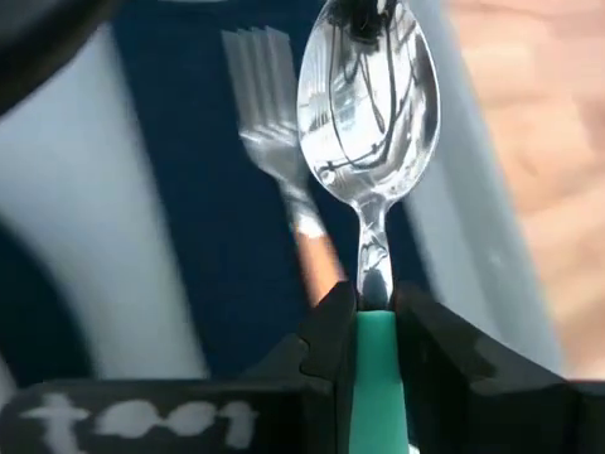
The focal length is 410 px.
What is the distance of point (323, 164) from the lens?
4.47 inches

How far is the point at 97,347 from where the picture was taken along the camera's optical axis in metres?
0.17

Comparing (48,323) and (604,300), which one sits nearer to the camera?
(48,323)

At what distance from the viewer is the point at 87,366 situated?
16.2 centimetres

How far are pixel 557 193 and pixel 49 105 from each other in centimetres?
29.0

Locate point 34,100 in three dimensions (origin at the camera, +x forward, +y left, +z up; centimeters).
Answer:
(17.7, 10.9, 5.2)

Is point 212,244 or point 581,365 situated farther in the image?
point 581,365

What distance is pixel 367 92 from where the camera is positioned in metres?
0.11

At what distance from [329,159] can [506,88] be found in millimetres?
210

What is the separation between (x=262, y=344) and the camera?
0.18 meters

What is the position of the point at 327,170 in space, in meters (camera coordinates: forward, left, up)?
(0.113, -0.007, 0.016)

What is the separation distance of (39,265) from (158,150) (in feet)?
0.21

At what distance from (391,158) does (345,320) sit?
4.9 cm

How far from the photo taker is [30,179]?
172 millimetres

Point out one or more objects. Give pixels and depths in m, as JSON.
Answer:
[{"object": "fork", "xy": [269, 97], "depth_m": 0.202}, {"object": "napkin", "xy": [208, 240], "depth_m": 0.182}, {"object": "spoon", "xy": [368, 92], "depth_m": 0.111}]

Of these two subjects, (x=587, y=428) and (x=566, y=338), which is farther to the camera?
(x=566, y=338)

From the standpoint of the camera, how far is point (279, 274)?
18.8cm

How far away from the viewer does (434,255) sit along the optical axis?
0.695ft
